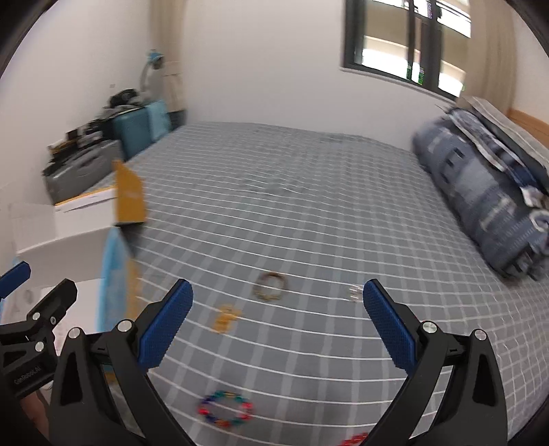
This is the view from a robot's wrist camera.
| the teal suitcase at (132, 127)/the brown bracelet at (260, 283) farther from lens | the teal suitcase |
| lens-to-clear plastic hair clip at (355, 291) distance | 35.7 cm |
